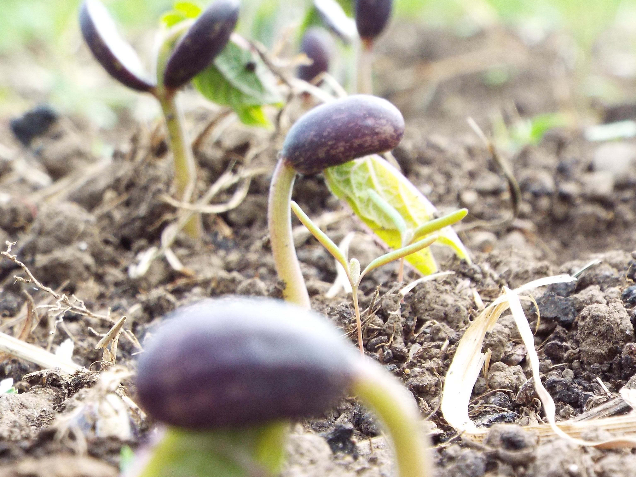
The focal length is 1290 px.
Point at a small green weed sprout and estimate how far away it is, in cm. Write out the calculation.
Pixel: (353, 265)
Opposite edges: (340, 263), (466, 213)
Span in the image = sqrt((466 - 340)^2 + (263 - 213)^2) = 136 px
Actual span: about 1.6 cm
Distance = focal length * actual span / span in the image = 1290 * 1.6 / 136 = 15.2 cm
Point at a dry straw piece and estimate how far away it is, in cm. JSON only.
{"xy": [477, 359], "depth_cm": 15.7}
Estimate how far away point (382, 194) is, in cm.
16.4
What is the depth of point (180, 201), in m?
0.198
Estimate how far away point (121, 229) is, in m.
0.205
